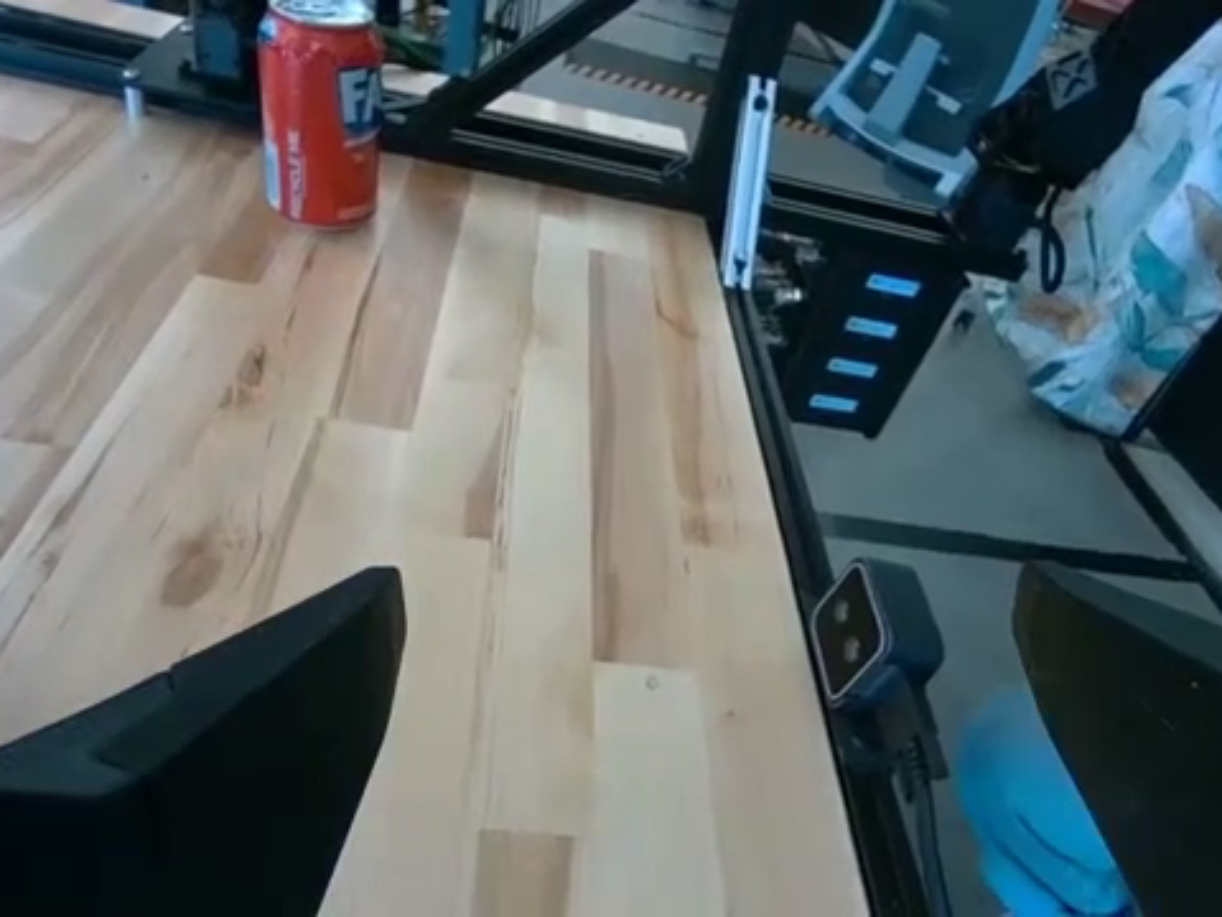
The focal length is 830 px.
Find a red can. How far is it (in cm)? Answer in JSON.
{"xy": [319, 52], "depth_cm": 44.5}
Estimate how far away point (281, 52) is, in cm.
44.7
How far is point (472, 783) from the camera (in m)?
0.282
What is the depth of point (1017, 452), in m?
2.194
